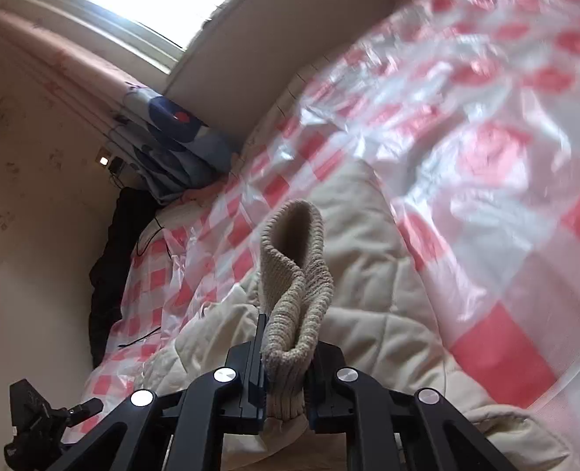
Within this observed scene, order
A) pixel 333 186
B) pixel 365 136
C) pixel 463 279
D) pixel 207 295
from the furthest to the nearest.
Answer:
pixel 207 295 > pixel 365 136 > pixel 333 186 > pixel 463 279

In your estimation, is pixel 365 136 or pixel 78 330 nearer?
pixel 365 136

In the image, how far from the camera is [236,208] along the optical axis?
0.604 metres

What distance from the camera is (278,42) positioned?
73.6 centimetres

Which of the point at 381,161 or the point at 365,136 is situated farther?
the point at 365,136

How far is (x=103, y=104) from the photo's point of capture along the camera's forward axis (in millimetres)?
707

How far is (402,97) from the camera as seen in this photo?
12.62 inches

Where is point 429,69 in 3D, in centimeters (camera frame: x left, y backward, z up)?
(-20.3, -29.6, 24.3)

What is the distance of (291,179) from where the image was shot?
1.564ft

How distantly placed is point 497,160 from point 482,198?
0.036 metres

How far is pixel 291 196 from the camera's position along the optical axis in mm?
432

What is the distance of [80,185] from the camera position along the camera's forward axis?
102.3 cm

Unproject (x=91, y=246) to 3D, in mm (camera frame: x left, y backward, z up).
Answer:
(910, -997, -35)

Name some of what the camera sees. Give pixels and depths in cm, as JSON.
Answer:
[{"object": "blue-patterned pillow", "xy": [176, 140], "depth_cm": 81.3}]

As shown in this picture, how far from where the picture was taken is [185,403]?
59mm

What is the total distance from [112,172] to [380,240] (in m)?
1.147

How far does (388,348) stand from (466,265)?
6.8 centimetres

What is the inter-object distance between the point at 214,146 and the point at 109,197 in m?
0.654
